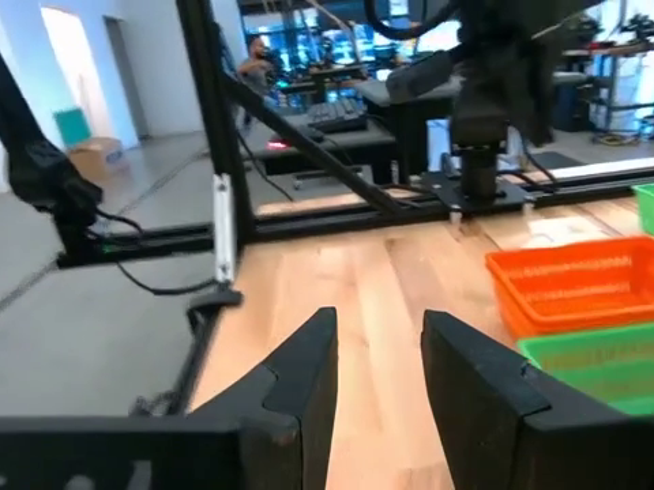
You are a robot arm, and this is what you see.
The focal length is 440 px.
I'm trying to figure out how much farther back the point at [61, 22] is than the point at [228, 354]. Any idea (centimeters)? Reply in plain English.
With the point at [228, 354] set to zero depth, the point at [61, 22] sits at 458 cm.
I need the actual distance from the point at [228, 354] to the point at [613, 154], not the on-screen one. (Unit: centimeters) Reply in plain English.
The 3D distance between the point at [228, 354] and the point at [613, 154] comes to 408 cm.
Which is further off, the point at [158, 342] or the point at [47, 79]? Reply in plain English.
Of the point at [158, 342] and the point at [47, 79], the more distant from the viewpoint is the point at [47, 79].
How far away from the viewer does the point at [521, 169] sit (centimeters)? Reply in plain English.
The distance from the camera to the point at [521, 169] is 72 cm.
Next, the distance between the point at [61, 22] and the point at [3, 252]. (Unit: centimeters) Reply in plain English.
Between the point at [61, 22] and the point at [3, 252], the distance is 310 cm.
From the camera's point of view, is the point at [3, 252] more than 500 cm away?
no
